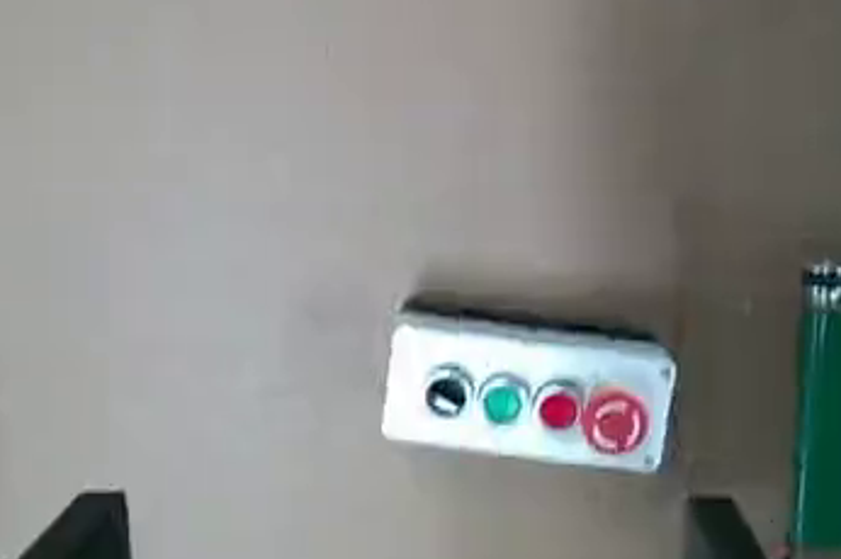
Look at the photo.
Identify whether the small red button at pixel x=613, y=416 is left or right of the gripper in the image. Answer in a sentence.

With the gripper as reference, the small red button at pixel x=613, y=416 sits to the right.

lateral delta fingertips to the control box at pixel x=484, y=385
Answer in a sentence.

Taken left-right from the claw, the control box at pixel x=484, y=385 is located 1.4 cm right.

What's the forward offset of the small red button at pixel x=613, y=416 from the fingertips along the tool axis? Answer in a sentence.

The along-axis distance from the fingertips to the small red button at pixel x=613, y=416 works out to 38.7 cm.

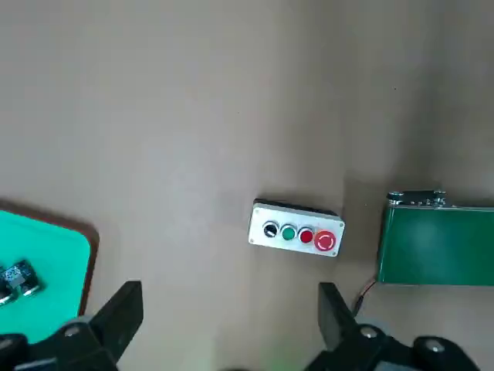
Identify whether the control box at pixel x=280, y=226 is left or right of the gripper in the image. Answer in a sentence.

With the gripper as reference, the control box at pixel x=280, y=226 sits to the right.

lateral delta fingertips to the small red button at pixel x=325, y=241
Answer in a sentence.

Taken left-right from the claw, the small red button at pixel x=325, y=241 is located 14.1 cm right.

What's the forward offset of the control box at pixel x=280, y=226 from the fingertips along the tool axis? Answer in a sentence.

The along-axis distance from the fingertips to the control box at pixel x=280, y=226 works out to 39.1 cm.

